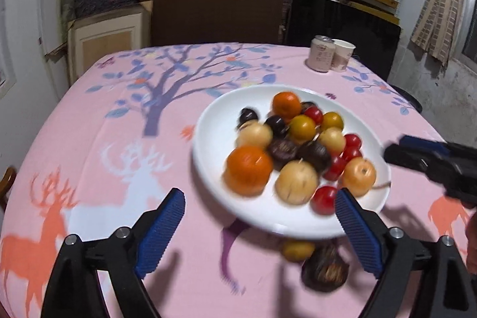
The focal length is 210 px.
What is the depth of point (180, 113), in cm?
30.6
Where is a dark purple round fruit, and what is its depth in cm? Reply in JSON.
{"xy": [313, 152], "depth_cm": 22.0}
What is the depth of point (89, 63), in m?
0.931
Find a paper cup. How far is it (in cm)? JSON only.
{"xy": [344, 48], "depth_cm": 48.6}
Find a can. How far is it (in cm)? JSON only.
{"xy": [322, 46], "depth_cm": 47.2}
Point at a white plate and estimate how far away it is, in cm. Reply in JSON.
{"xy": [215, 135], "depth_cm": 25.4}
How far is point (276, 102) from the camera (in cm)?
28.8
